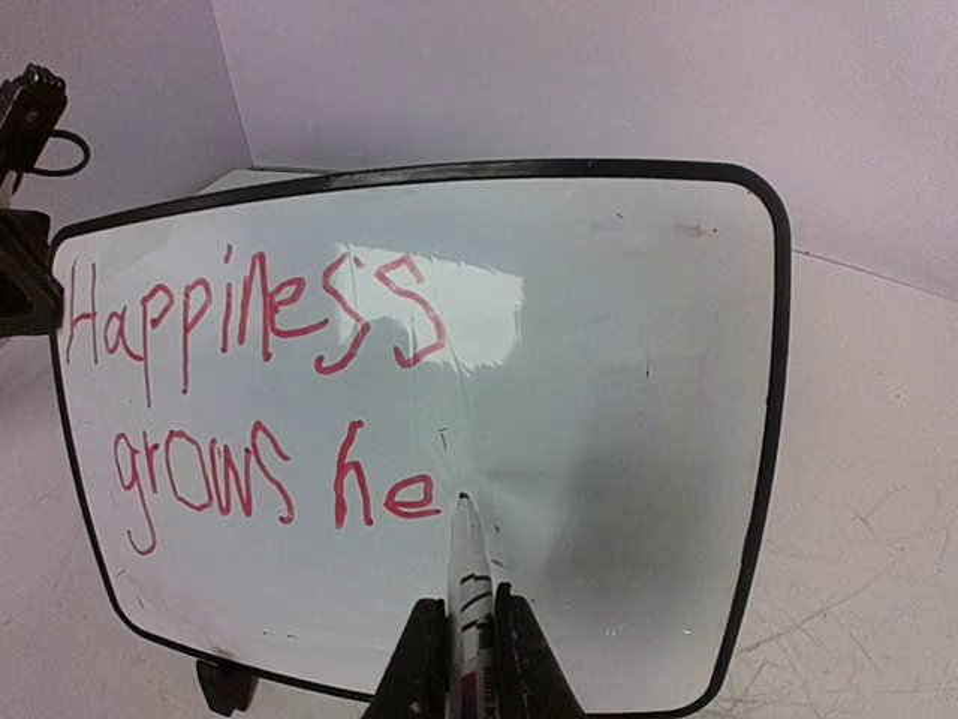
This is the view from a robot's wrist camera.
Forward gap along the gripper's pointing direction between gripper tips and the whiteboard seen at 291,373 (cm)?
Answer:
8.6 centimeters
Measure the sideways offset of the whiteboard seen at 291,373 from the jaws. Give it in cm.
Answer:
6.2 centimeters to the left
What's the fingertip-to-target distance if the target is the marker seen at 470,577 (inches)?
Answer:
0.3 inches
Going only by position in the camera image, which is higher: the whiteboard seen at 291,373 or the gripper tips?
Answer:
the whiteboard seen at 291,373
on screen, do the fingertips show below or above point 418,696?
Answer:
above
